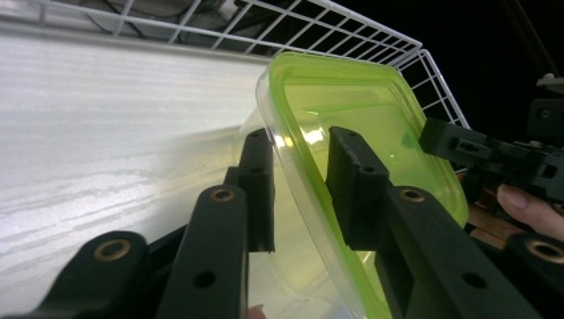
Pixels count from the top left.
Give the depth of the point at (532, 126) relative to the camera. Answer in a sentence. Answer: The point at (532, 126) has a depth from the camera of 23.2 cm.
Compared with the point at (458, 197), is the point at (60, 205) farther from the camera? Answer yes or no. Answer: No.
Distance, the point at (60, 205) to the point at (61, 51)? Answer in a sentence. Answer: The actual distance between the point at (60, 205) and the point at (61, 51) is close to 6.1 cm.
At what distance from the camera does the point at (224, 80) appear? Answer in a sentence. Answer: The photo places the point at (224, 80) at a depth of 16.2 cm.
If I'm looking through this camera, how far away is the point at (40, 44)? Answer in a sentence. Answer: The point at (40, 44) appears at a camera distance of 10.7 cm.
